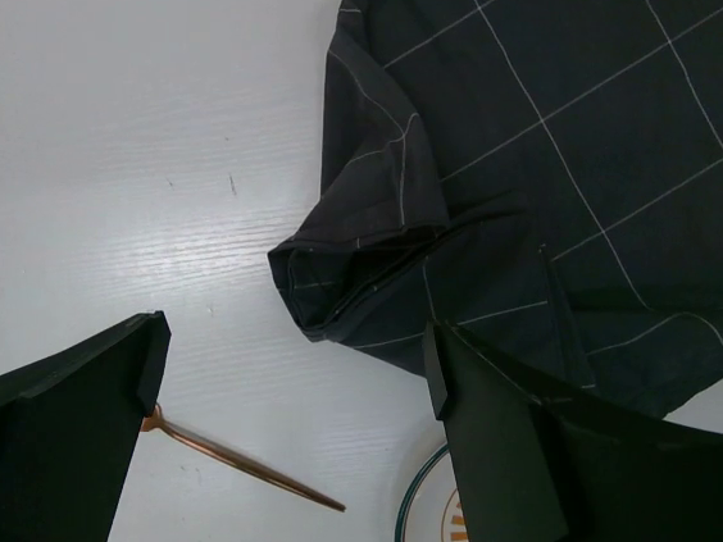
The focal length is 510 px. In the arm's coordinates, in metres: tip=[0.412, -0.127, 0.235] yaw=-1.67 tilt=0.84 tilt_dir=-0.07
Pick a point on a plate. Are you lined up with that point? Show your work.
Plate: pixel (431, 531)
Where the gripper would land if lowered vertically: (315, 285)
Gap right in the picture ≈ 0.088 m
Gap up in the picture ≈ -0.190 m
Picture right, in the arm's axes = (cos(yaw), sin(yaw)) = (cos(-1.67), sin(-1.67)) = (-0.099, -0.995)
Picture up, in the arm's axes = (-sin(yaw), cos(yaw)) = (0.995, -0.099)
Move = gap right × picture right + gap up × picture up = 0.088 × (-0.099, -0.995) + (-0.190) × (0.995, -0.099) = (-0.198, -0.069) m
Goal = tip + move = (0.412, -0.127) + (-0.198, -0.069) = (0.214, -0.196) m
Distance to move = √((-0.198)² + (-0.069)²) = 0.210 m
Lined up (within 0.02 m)? 0.210 ≥ 0.02, so no
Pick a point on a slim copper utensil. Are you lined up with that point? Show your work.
Slim copper utensil: pixel (182, 435)
Where the gripper would land if lowered vertically: (315, 285)
Gap right in the picture ≈ -0.103 m
Gap up in the picture ≈ -0.119 m
Picture right, in the arm's axes = (cos(yaw), sin(yaw)) = (cos(-1.67), sin(-1.67)) = (-0.099, -0.995)
Picture up, in the arm's axes = (-sin(yaw), cos(yaw)) = (0.995, -0.099)
Move = gap right × picture right + gap up × picture up = -0.103 × (-0.099, -0.995) + (-0.119) × (0.995, -0.099) = (-0.108, 0.114) m
Goal = tip + move = (0.412, -0.127) + (-0.108, 0.114) = (0.304, -0.013) m
Distance to move = √((-0.108)² + 0.114²) = 0.157 m
Lined up (within 0.02 m)? 0.157 ≥ 0.02, so no
